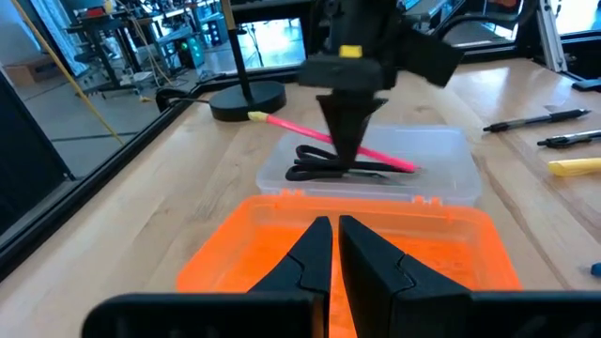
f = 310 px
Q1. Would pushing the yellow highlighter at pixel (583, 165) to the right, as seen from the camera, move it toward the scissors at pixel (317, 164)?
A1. no

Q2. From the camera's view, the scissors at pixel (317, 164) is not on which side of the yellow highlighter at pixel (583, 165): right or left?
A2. right

